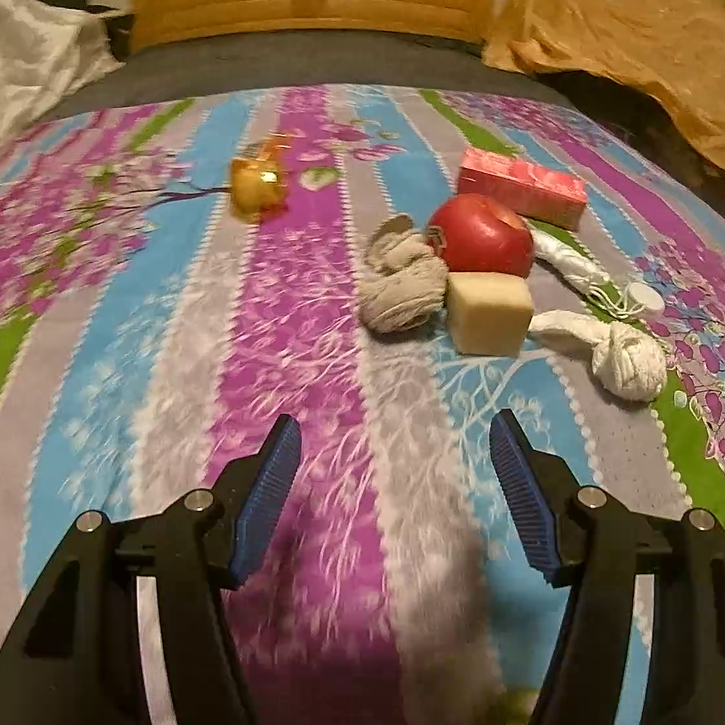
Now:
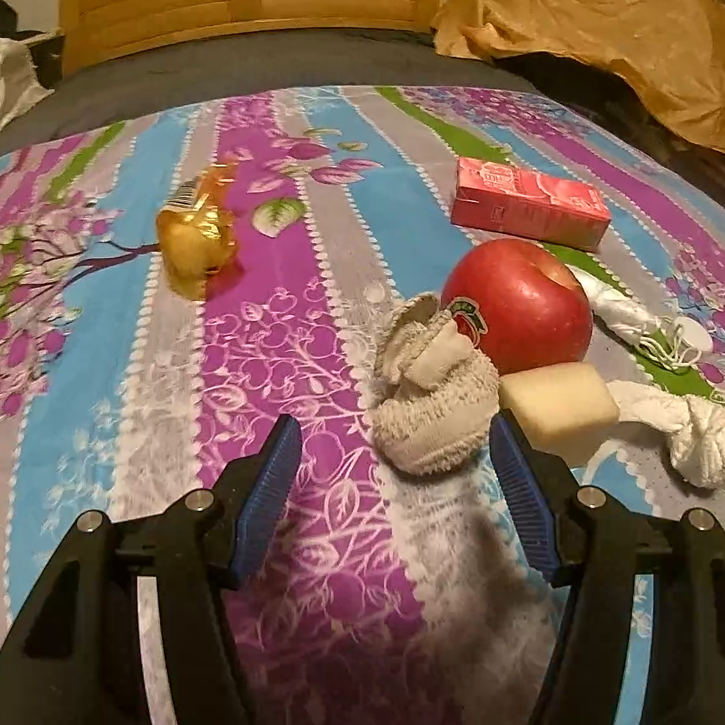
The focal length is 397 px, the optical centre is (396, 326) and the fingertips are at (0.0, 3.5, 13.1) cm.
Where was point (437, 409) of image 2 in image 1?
[397, 279]
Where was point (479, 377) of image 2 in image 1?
[429, 265]
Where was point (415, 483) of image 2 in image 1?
[383, 341]
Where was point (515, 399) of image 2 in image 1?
[454, 285]
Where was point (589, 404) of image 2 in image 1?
[509, 296]
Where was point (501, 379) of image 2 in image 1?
[449, 274]
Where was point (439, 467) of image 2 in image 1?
[396, 322]
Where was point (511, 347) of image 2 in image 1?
[462, 258]
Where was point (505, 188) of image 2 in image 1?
[498, 171]
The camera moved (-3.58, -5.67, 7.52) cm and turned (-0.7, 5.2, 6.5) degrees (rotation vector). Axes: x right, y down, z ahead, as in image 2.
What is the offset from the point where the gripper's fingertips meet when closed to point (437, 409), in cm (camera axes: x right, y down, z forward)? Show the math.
Match in image 1: (397, 279)
Lens distortion: small
Without the rotation = (397, 279) rotated by (0.7, -5.2, -6.5) degrees = (355, 276)
Parallax in y = 276 - 409 = -133 px
Pixels from centre = 276 - 326 = -50 px
Depth = (focal length * move down - pixels from centre * move ahead) / parallax = (397 * (-5.67) - (-50) * 7.52) / (-133) = (-2250.99 - (-376)) / (-133) = -1874.99 / (-133) = 14.1 cm
Right of the camera = (x - centre x) * depth / focal length = (437 - 396) * 14.1 / 397 = 1.5 cm
Down from the camera = (y - centre y) * depth / focal length = (409 - 326) * 14.1 / 397 = 2.9 cm
From the fingertips = (right, down, depth) - fingertips = (1.5, 2.9, 14.1) - (0.0, 3.5, 13.1) = (1.5, -0.6, 1.0) cm
Would closing now pinch that exact spot? maybe
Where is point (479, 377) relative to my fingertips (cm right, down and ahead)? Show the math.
Match in image 1: (429, 265)
Lens distortion: small
Without the rotation = (429, 265) rotated by (0.7, -5.2, -6.5) degrees = (386, 259)
Parallax in y = 259 - 377 = -118 px
Pixels from centre = 259 - 326 = -67 px
Depth = (focal length * move down - pixels from centre * move ahead) / parallax = (397 * (-5.67) - (-67) * 7.52) / (-118) = (-2250.99 - (-503.84)) / (-118) = -1747.15 / (-118) = 14.8 cm
Right of the camera = (x - centre x) * depth / focal length = (479 - 396) * 14.8 / 397 = 3.1 cm
Down from the camera = (y - centre y) * depth / focal length = (377 - 326) * 14.8 / 397 = 1.9 cm
From the fingertips = (right, down, depth) - fingertips = (3.1, 1.9, 14.8) - (0.0, 3.5, 13.1) = (3.1, -1.6, 1.7) cm
Would closing now pinch that exact spot? no
